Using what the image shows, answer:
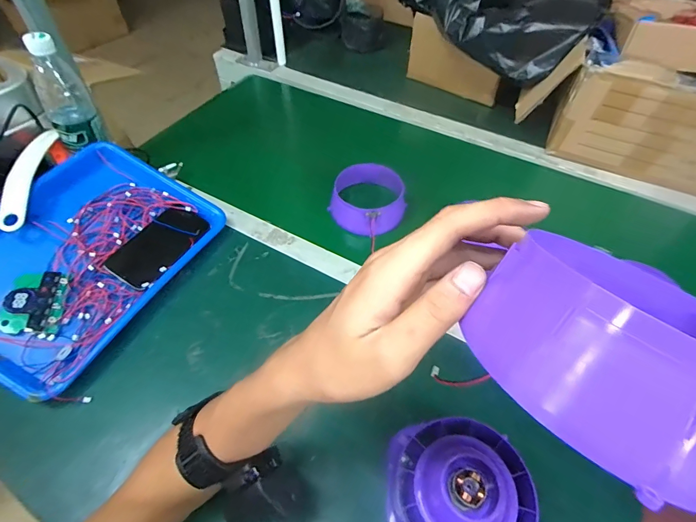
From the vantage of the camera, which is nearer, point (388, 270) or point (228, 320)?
point (388, 270)

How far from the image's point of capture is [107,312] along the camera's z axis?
0.495 meters

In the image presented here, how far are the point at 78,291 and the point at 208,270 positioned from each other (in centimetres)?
16.2

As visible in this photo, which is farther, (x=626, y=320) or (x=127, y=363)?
(x=127, y=363)

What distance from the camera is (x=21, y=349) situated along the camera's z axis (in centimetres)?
45.5

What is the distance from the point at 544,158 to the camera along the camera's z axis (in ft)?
2.400

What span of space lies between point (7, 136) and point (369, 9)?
0.875 metres

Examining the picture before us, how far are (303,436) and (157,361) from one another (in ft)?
0.675

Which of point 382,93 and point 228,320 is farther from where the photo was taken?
point 382,93

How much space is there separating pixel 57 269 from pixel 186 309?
0.583 feet

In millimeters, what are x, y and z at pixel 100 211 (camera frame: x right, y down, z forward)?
(-370, -73, 564)

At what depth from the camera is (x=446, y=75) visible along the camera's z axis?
2.775 feet

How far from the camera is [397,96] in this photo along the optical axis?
100.0 cm

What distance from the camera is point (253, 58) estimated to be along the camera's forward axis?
0.929 m

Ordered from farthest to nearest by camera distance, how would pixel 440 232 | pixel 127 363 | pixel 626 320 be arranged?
1. pixel 127 363
2. pixel 440 232
3. pixel 626 320

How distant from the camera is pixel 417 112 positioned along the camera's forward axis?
831 millimetres

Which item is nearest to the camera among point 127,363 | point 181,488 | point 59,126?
point 181,488

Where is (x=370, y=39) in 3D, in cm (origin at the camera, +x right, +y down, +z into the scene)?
(6.2, -59.7, 102.0)

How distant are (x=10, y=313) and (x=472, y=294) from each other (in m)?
0.558

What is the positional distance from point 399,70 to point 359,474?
931 mm

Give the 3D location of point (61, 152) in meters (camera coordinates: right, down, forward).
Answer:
(-0.447, -0.169, 0.590)

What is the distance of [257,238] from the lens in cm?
59.4

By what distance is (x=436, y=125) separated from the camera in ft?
2.668
